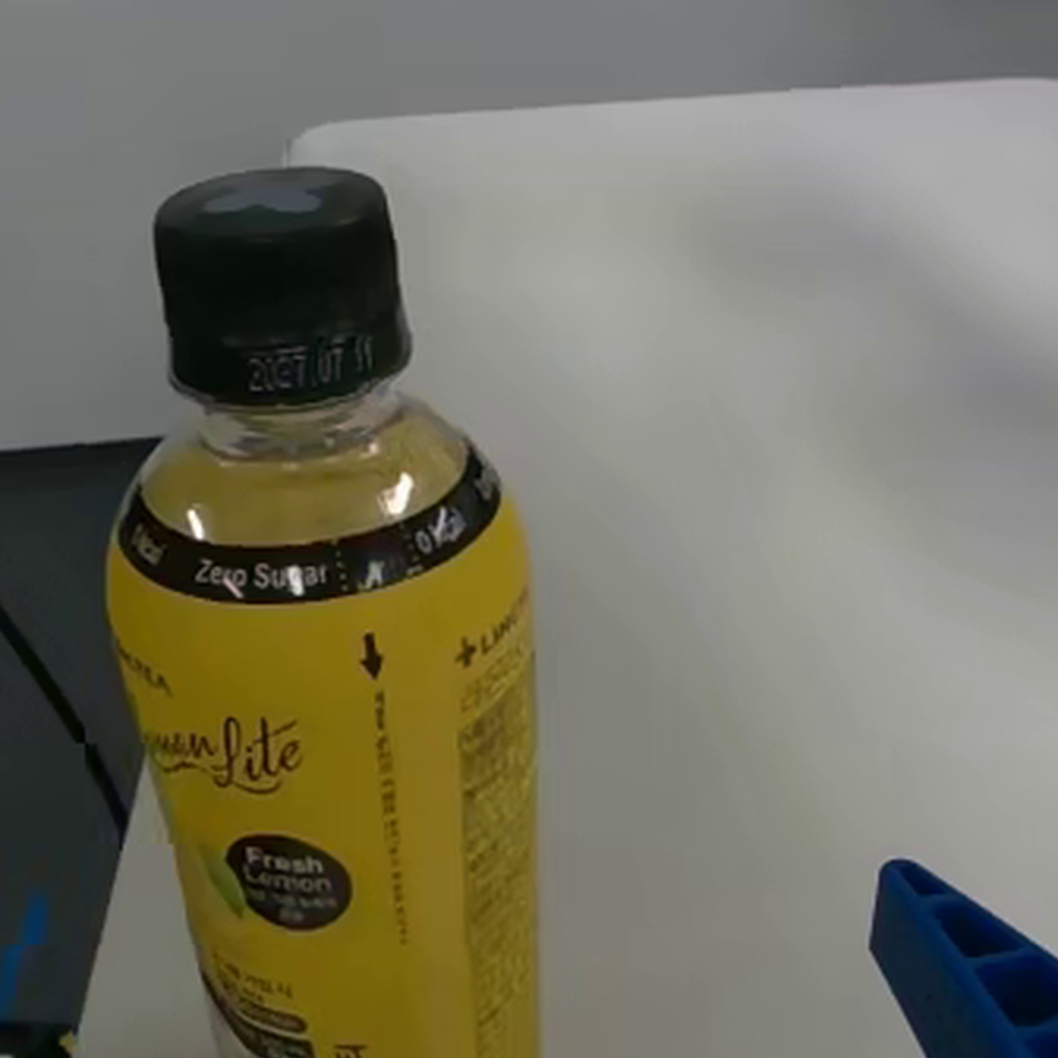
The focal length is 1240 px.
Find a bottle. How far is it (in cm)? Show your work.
Position in the image: (329, 779)
Endpoints: (141, 732), (534, 707)
Apparent span = √((534 - 141)² + (732 - 707)²) = 394 px
True span ≈ 5.7 cm
Distance from the camera = focal length × true span / apparent span = 1240 × 5.7 / 394 = 17.9 cm
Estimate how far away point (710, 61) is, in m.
1.73
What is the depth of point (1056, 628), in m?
0.40
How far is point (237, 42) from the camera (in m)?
1.67
